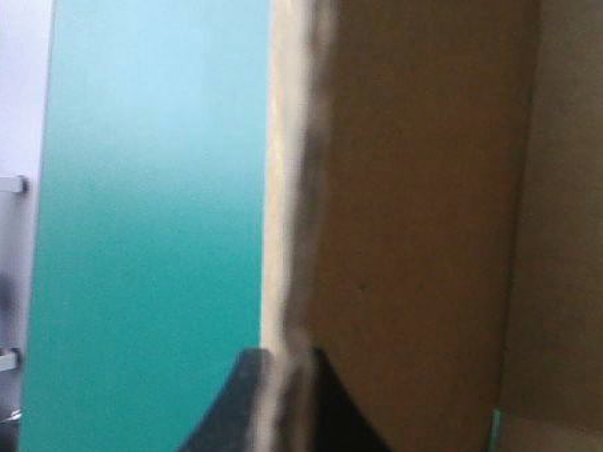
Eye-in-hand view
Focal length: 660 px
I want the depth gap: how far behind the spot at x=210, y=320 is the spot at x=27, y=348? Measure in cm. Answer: 14.6cm
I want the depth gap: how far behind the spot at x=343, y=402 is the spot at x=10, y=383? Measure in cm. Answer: 209.9cm
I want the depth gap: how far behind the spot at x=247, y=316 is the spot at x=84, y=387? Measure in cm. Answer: 11.5cm
